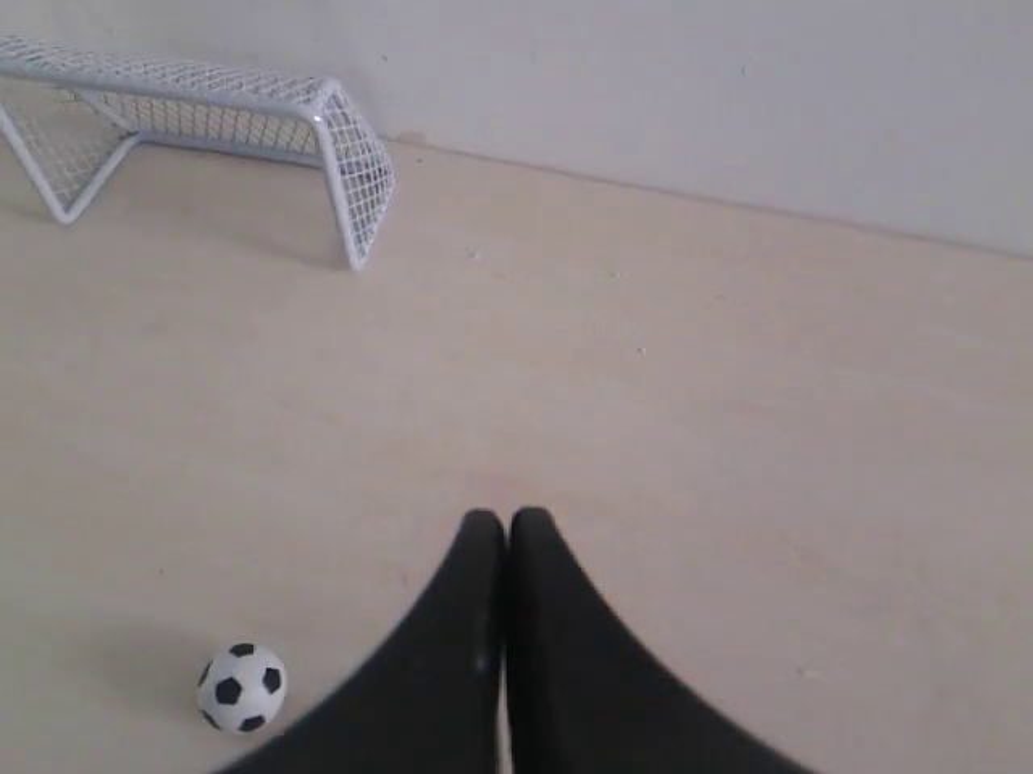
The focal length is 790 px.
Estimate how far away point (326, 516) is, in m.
0.399
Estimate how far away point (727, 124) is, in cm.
47.5
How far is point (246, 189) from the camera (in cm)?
53.8
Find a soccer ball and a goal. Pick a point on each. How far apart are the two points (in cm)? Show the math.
Soccer ball: pixel (242, 686), depth: about 31.9 cm
Goal: pixel (76, 108), depth: about 58.1 cm
Gap across the image: about 37.4 cm
Depth gap = 58.1 - 31.9 = 26.2 cm
Distance = sqrt(gap across the image^2 + depth gap^2) = sqrt(37.4^2 + 26.2^2) = 45.7 cm
